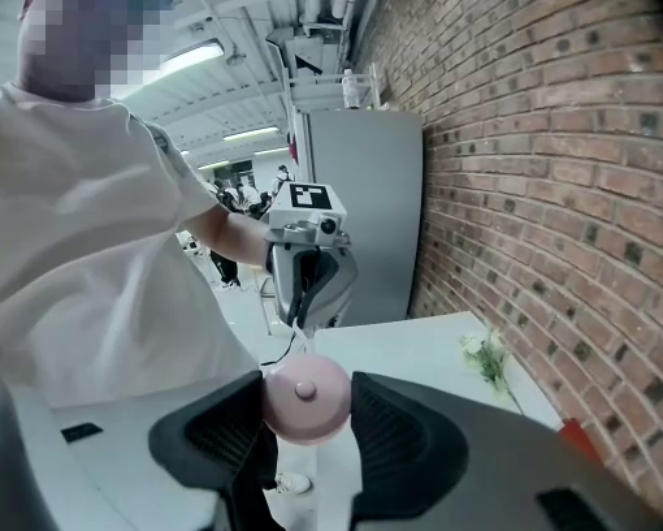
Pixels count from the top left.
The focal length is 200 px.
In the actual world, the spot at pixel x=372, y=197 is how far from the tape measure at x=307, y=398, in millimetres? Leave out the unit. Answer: 878
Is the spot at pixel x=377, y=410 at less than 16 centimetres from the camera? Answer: Yes
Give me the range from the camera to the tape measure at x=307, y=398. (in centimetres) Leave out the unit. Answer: 8.5
